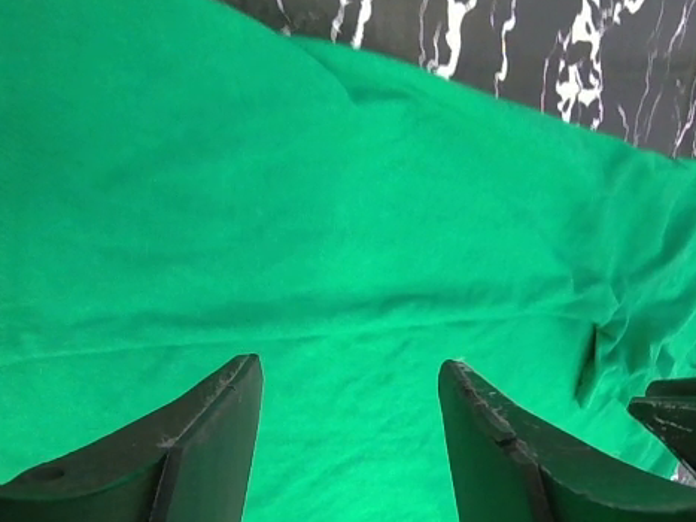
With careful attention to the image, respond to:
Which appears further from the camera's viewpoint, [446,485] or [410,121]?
[446,485]

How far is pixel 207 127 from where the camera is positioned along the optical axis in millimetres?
212

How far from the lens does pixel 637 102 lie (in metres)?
0.376

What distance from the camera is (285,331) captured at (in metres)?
0.251

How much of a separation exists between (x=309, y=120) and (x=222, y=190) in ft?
0.147

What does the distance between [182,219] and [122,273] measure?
0.094ft

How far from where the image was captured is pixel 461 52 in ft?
0.920

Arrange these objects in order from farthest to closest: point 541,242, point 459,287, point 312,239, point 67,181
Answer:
point 541,242, point 459,287, point 312,239, point 67,181

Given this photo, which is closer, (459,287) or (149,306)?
(149,306)

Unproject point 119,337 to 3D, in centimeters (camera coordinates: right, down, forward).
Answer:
(-8.3, 2.8, 21.1)

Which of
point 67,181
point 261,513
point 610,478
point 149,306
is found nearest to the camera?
point 610,478

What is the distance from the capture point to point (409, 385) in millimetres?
308

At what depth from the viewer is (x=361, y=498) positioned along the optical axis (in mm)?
307

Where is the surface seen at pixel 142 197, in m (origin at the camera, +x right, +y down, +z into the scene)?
(-0.072, -0.022, 0.206)

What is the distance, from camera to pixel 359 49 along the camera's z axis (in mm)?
242

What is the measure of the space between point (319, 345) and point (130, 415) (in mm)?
87

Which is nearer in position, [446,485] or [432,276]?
[432,276]

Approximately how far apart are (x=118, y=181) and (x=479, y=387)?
0.143 metres

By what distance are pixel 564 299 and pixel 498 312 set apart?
0.061 metres

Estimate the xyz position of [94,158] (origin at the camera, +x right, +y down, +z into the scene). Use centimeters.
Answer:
(-8.3, -3.3, 19.4)

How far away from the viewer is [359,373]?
0.285m

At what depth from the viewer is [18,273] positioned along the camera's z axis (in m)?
0.188

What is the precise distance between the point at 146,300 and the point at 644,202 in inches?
12.93
